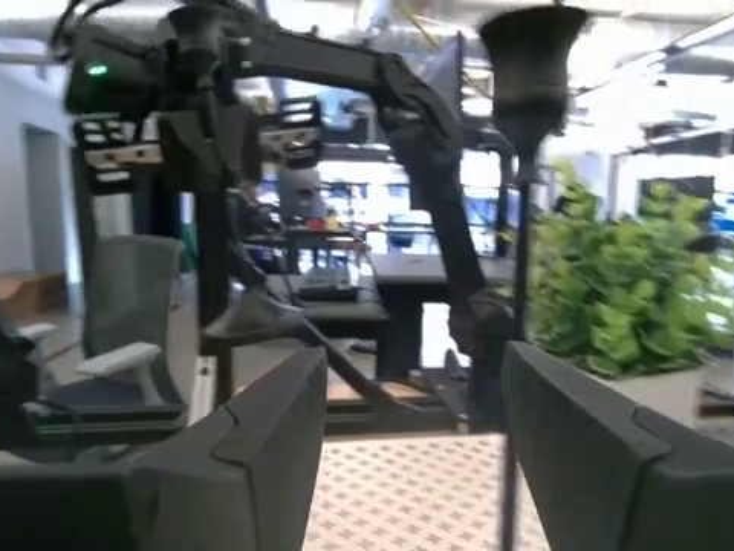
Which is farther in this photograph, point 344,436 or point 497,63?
point 344,436

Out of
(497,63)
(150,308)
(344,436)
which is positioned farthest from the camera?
(150,308)

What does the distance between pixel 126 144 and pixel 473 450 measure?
0.326 meters

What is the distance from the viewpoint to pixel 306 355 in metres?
0.094

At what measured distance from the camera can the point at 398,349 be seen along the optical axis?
1088 mm

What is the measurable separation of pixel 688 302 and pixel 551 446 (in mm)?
206

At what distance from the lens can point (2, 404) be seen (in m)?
0.587

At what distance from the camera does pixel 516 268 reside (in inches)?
5.94

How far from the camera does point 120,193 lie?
14.73 inches

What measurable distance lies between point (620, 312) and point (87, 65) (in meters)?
0.415

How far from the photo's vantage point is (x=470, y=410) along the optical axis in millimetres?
664

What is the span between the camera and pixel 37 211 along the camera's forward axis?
5245 millimetres

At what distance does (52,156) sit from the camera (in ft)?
17.298

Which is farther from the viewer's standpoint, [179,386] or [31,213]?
[31,213]

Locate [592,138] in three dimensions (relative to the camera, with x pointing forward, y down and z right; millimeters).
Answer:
(4614, -1281, 2117)

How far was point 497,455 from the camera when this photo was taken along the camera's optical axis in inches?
12.14

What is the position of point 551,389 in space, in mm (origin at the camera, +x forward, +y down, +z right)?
(84, 20, 32)

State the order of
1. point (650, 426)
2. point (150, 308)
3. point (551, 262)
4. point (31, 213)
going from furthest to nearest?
point (31, 213) → point (150, 308) → point (551, 262) → point (650, 426)

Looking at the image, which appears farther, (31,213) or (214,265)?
(31,213)

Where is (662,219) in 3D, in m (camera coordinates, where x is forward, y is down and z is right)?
(0.247, -0.028, 0.149)

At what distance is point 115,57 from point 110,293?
1733 mm

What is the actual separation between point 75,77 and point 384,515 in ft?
1.284

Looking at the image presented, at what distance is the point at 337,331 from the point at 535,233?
32.29 inches
